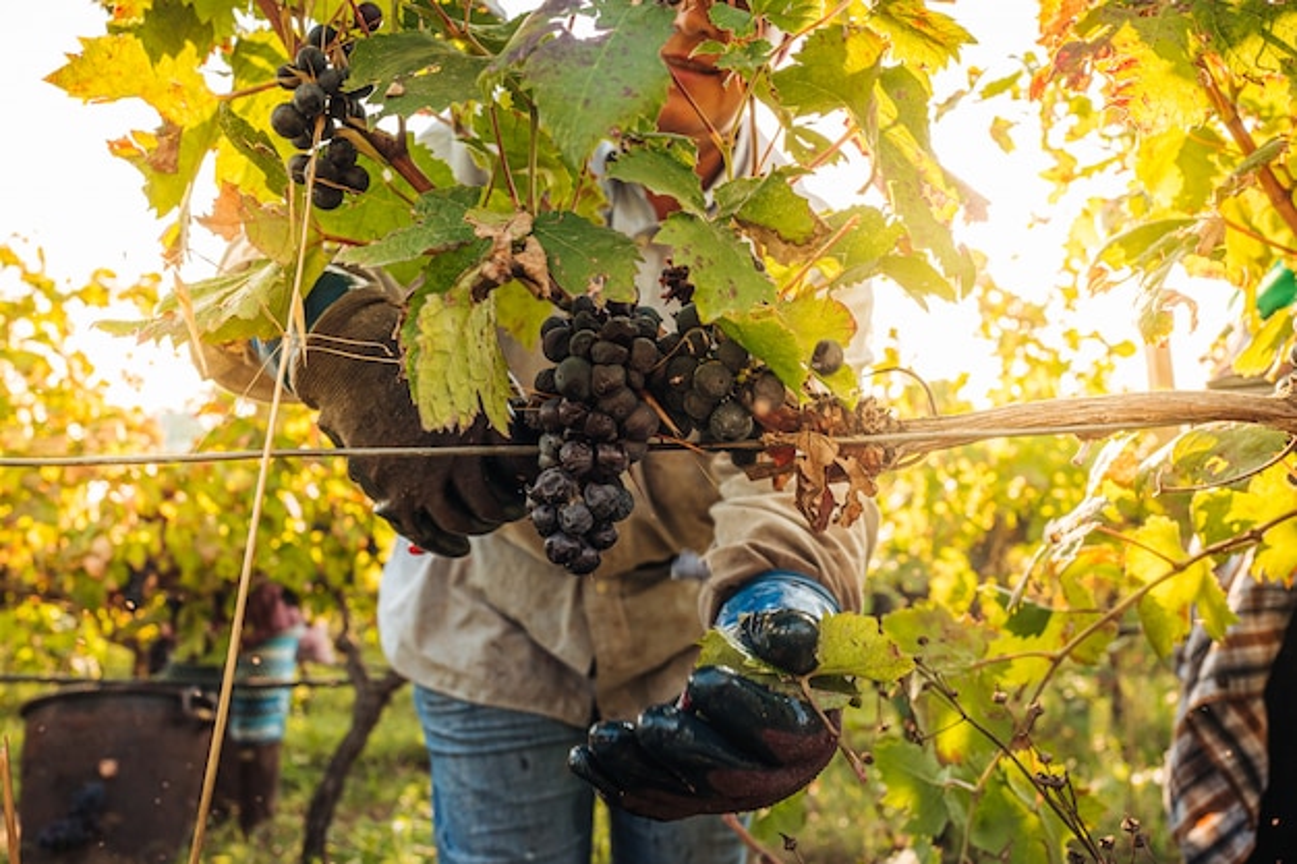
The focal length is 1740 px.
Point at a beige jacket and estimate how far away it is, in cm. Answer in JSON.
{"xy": [635, 583], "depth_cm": 158.3}
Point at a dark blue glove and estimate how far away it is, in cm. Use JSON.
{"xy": [724, 720], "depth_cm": 102.2}
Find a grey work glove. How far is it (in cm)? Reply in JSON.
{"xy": [392, 421], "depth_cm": 114.1}
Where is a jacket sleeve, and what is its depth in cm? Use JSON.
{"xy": [782, 543], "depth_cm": 122.8}
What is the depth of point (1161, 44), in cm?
112.9
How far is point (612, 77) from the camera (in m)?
0.91
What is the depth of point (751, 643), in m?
1.07
